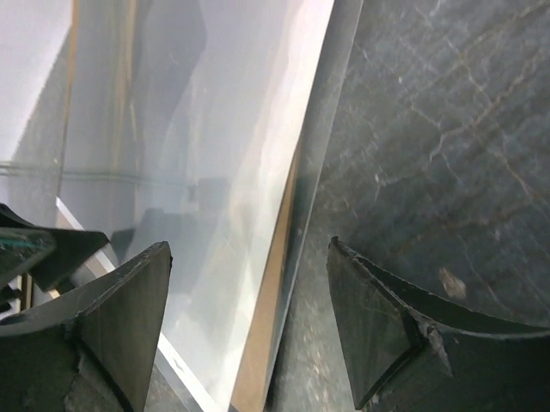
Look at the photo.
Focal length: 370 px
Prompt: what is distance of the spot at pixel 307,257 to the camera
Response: Approximately 0.166 m

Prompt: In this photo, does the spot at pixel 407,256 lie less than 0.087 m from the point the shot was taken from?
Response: No

